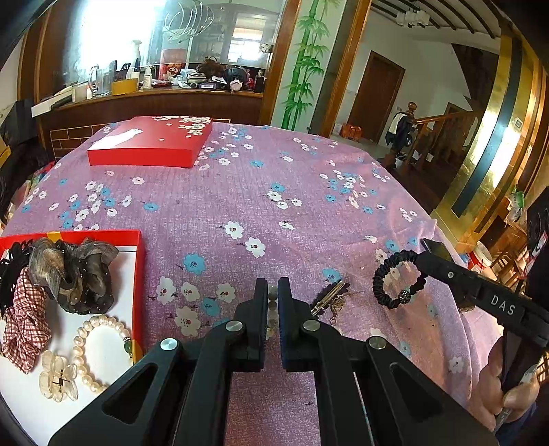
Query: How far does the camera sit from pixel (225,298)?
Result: approx. 7.2 inches
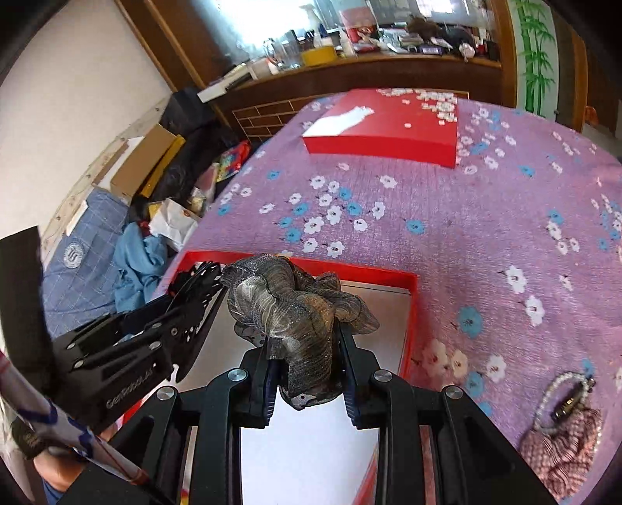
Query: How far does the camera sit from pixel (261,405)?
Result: approx. 2.6 inches
